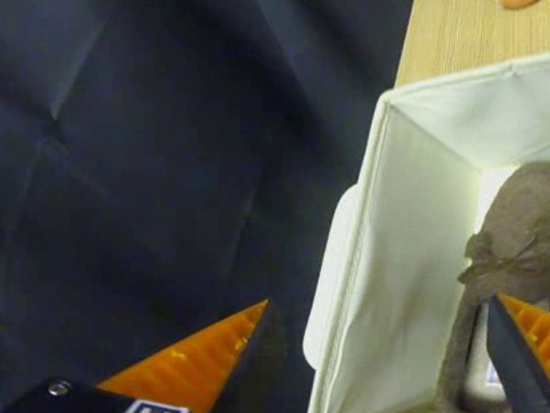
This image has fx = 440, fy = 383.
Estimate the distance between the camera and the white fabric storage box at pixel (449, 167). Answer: It's 30.9 cm away.
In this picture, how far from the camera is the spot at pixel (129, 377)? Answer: The camera is 10.8 cm from the spot at pixel (129, 377).
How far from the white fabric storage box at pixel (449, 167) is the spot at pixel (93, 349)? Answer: They're about 64.7 cm apart.
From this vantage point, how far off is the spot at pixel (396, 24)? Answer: About 83.1 cm from the camera.
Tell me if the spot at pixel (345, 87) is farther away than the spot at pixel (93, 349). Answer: Yes.
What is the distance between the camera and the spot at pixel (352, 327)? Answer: It's roughly 25.4 cm from the lens.
